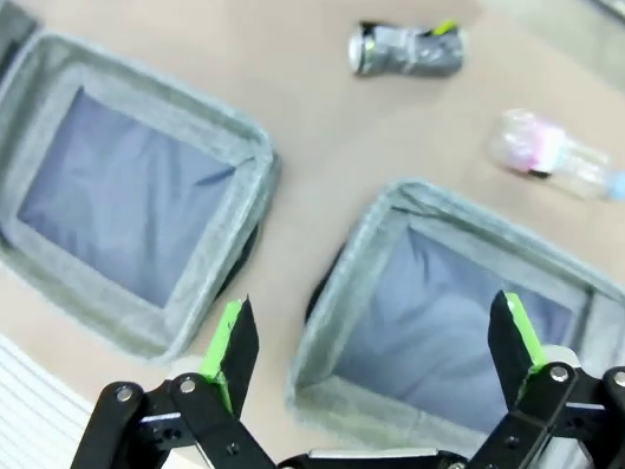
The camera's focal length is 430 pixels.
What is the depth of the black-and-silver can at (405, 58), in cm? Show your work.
Actual size ~ 4.6 cm
Edge pixels: (405, 28), (405, 75)
Size in the image = 75 - 28 = 47 px
Distance from the camera = focal length * actual size / size in the image = 430 * 4.6 / 47 = 42.1 cm
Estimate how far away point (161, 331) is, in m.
0.371
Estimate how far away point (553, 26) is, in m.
1.473
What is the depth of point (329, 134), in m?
0.421
